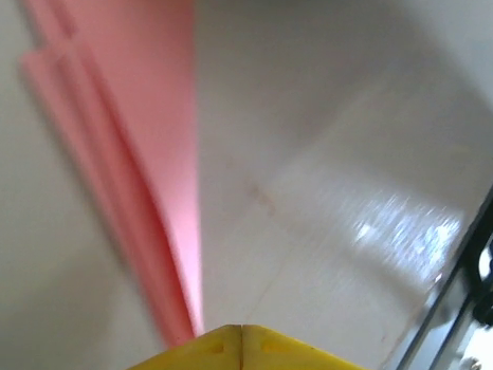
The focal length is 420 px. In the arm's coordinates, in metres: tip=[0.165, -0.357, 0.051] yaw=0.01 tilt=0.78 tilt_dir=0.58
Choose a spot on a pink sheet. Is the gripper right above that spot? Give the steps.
Pink sheet: at (111, 74)
Going straight down, the gripper lands at: (164, 307)
Offset right in the picture ≈ -0.014 m
Offset up in the picture ≈ 0.065 m
Picture right, in the arm's axes = (cos(yaw), sin(yaw)) = (cos(0.01), sin(0.01)) = (1.000, 0.010)
Picture up, in the arm's axes = (-sin(yaw), cos(yaw)) = (-0.010, 1.000)
Move = offset right × picture right + offset up × picture up = -0.014 × (1.000, 0.010) + 0.065 × (-0.010, 1.000) = (-0.015, 0.065) m
New position = tip + move = (0.165, -0.357) + (-0.015, 0.065) = (0.150, -0.292) m
Distance to move = √((-0.015)² + 0.065²) = 0.067 m
Lined up (within 0.02 m)? 0.067 ≥ 0.02, so no
